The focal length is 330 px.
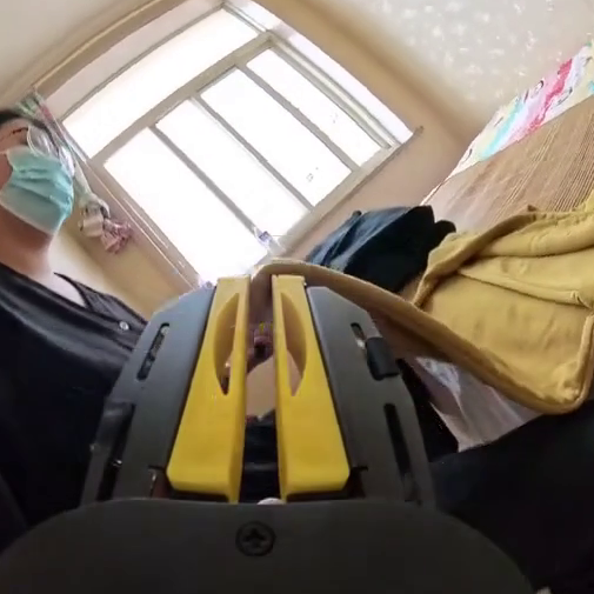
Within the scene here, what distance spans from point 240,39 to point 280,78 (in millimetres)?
565

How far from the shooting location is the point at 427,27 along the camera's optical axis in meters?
1.640

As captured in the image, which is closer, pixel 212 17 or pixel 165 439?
pixel 165 439

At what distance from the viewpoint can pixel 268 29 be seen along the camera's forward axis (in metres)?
2.256

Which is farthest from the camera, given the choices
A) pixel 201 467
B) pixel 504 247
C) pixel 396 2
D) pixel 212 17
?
pixel 212 17

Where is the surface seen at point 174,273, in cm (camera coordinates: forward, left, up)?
(204.0, 80.1, 15.4)

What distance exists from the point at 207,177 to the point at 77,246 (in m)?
1.037

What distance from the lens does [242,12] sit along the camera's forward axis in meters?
2.229

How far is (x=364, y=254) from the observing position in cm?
89.2

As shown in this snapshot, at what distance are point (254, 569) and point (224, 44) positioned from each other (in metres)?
3.190

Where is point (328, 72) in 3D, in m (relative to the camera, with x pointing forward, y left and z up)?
(2.278, -0.307, 1.798)

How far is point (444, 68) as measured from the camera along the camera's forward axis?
183.4cm

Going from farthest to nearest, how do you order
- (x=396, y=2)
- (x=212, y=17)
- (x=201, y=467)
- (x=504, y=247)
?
(x=212, y=17) → (x=396, y=2) → (x=504, y=247) → (x=201, y=467)

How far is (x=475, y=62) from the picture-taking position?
161.6 cm

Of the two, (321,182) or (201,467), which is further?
(321,182)

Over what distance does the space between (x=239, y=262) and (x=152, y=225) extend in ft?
2.237

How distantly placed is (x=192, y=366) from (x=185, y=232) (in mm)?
2273

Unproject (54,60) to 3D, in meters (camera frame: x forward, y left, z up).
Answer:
(1.708, 1.874, 1.903)

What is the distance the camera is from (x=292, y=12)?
2.061 m

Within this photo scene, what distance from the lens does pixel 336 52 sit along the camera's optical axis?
211.3cm

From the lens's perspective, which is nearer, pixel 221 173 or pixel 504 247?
pixel 504 247

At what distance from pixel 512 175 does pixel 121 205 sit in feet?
7.286

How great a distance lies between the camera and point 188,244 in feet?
7.125
